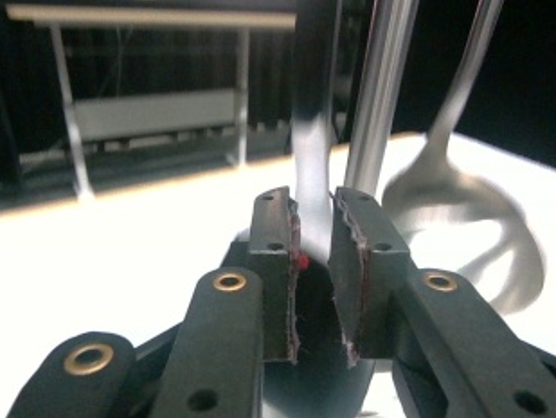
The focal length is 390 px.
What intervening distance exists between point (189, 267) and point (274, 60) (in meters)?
1.956

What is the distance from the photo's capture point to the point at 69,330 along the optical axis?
0.842 ft

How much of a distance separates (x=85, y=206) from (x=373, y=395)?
338 millimetres

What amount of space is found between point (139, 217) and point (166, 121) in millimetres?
1447

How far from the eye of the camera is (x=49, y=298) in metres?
0.281

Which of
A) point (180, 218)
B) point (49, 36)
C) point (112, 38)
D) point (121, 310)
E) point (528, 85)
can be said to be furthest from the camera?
point (112, 38)

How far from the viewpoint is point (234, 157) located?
2038 millimetres

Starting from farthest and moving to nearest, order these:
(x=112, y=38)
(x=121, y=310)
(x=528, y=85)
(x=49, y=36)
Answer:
1. (x=112, y=38)
2. (x=49, y=36)
3. (x=528, y=85)
4. (x=121, y=310)

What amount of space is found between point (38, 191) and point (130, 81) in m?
0.635

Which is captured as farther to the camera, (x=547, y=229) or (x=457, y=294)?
(x=547, y=229)

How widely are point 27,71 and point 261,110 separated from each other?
113.0cm

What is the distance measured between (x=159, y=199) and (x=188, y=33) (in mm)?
1636

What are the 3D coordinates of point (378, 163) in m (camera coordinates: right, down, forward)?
(0.052, -0.024, 0.202)

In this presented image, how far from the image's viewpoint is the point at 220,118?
6.117ft

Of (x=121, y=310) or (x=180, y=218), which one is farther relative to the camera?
(x=180, y=218)

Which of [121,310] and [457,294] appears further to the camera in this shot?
[121,310]

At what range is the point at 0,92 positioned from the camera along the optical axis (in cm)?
131.9

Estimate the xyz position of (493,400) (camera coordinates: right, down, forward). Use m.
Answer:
(0.026, 0.023, 0.047)

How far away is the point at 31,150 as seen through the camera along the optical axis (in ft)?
6.165

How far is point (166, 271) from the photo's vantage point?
31.8cm

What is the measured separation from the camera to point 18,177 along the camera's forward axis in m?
1.474

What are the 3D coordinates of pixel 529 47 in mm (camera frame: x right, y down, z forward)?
(711, -455, 1098)

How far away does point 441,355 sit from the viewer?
0.058 metres
